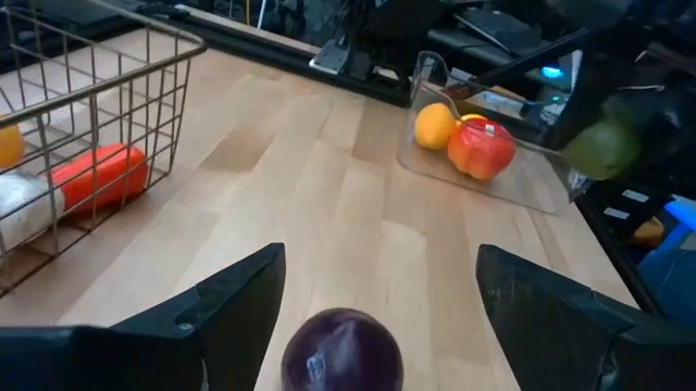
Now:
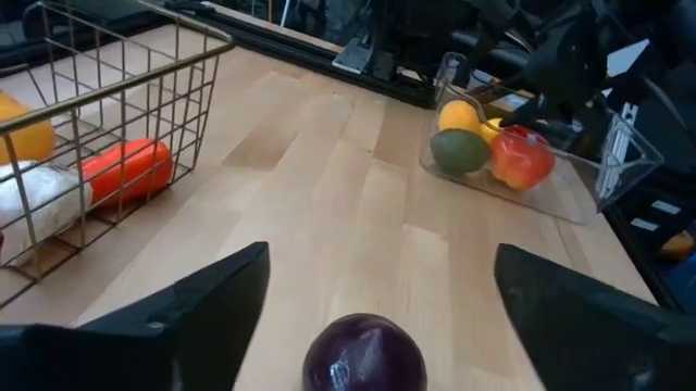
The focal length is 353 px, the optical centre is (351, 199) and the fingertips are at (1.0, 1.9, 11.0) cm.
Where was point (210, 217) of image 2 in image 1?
[188, 220]
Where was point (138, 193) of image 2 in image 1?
[112, 199]
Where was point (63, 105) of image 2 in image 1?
[32, 110]
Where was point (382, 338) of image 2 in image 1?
[356, 331]
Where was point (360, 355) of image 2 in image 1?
[335, 349]
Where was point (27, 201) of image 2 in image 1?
out of view
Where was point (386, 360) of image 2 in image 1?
[361, 352]
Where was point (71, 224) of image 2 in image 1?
[42, 231]
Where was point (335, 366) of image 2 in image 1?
[312, 359]
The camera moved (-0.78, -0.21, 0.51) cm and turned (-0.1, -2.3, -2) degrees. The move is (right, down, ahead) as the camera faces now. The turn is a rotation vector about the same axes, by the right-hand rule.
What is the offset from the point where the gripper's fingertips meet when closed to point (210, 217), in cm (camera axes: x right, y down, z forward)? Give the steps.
Match in image 1: (188, 220)
Lens distortion: small
Without the rotation = (188, 220) rotated by (0.1, 2.3, 2) degrees = (204, 214)
Disparity in x = 204 − 210 = -6 px, too small to triangulate
Depth by eye ≈ 29.9 cm
Right of the camera = (x − centre x) × depth / focal length = (210 − 351) × 29.9 / 353 = -11.9 cm
Down from the camera = (y − centre y) × depth / focal length = (217 − 199) × 29.9 / 353 = 1.5 cm
From the fingertips = (right, down, depth) − fingertips = (-11.9, 1.5, 29.9) − (1.0, 1.9, 11.0) = (-12.9, -0.4, 18.9) cm
Between the fingers? no
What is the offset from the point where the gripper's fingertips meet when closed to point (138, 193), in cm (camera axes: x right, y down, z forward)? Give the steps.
Match in image 1: (112, 199)
Lens distortion: small
Without the rotation = (112, 199) rotated by (0.1, 2.3, 2) degrees = (132, 191)
Disparity in x = 132 − 138 = -6 px, too small to triangulate
Depth by eye ≈ 27.6 cm
Right of the camera ≈ -16.8 cm
Down from the camera ≈ -0.4 cm
From the fingertips = (right, down, depth) − fingertips = (-16.8, -0.4, 27.6) − (1.0, 1.9, 11.0) = (-17.8, -2.3, 16.6) cm
Between the fingers? no
